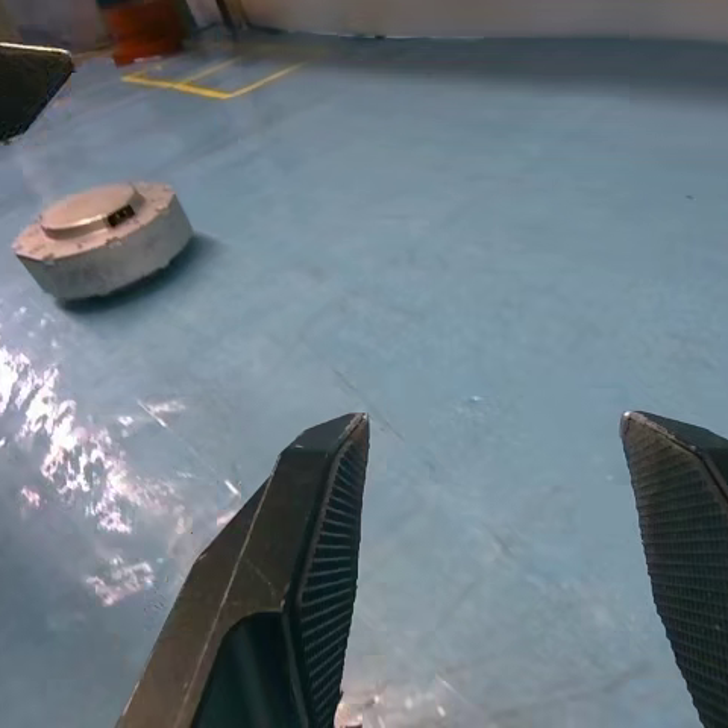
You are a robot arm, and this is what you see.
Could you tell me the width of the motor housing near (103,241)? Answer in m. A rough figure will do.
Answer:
Close to 0.10 m.
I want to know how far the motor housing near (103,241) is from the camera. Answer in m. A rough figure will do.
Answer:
It's about 0.35 m away.
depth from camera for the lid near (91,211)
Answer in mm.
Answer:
It's roughly 366 mm from the lens.
